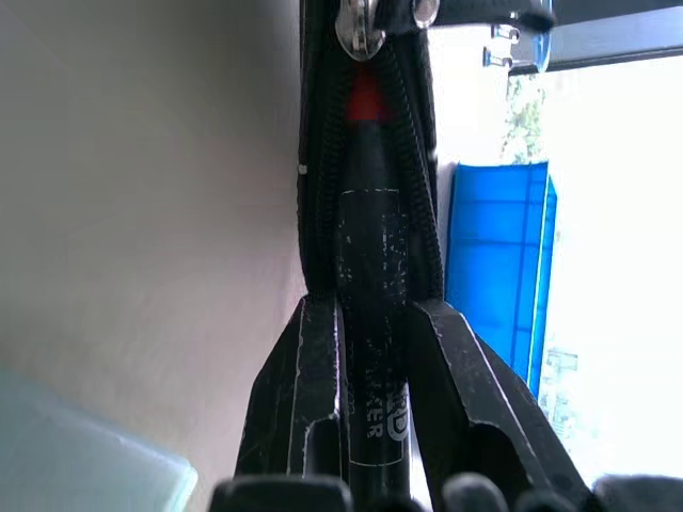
point (x=494, y=175)-point (x=421, y=233) closer to camera: point (x=421, y=233)
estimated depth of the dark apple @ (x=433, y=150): not in the image
red marker pixel: (x=369, y=277)
